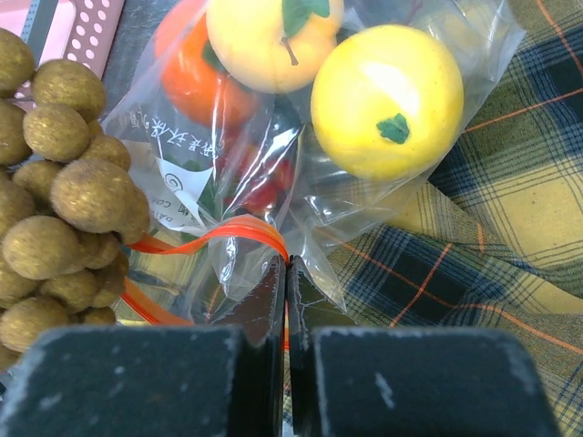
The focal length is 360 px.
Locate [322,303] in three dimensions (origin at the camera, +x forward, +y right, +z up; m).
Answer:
(0.093, 0.008, -0.022)

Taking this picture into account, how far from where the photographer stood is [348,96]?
159 millimetres

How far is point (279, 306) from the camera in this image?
9.1 cm

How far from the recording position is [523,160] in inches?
8.25

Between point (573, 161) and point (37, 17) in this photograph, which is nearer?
point (573, 161)

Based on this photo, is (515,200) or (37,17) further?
(37,17)

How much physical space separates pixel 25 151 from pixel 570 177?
0.264 metres

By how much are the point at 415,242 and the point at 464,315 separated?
5.0cm

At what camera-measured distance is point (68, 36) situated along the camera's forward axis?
0.327 m

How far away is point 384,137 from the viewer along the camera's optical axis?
15.8cm

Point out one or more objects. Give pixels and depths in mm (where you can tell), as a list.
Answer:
- orange zip strip (228, 232)
- zip-top bag (196, 159)
- plaid cloth (496, 237): 205 mm

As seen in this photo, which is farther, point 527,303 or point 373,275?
point 373,275

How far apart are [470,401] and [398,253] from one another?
0.196 meters

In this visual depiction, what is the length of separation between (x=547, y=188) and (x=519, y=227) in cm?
2.7

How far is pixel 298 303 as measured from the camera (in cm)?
9.2

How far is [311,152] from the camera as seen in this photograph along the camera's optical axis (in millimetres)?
200

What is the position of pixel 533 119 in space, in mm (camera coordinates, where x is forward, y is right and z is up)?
(210, 144, 60)

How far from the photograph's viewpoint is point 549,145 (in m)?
0.205
